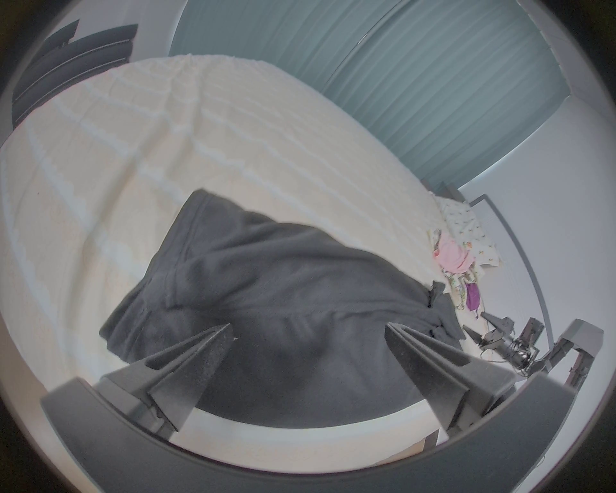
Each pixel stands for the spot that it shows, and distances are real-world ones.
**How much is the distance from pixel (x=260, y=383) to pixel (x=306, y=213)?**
Approximately 19.0 cm.

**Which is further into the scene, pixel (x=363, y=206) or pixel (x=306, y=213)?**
Pixel (x=363, y=206).

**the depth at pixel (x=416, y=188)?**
Approximately 85.4 cm.

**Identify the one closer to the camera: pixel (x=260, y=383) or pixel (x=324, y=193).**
Pixel (x=260, y=383).

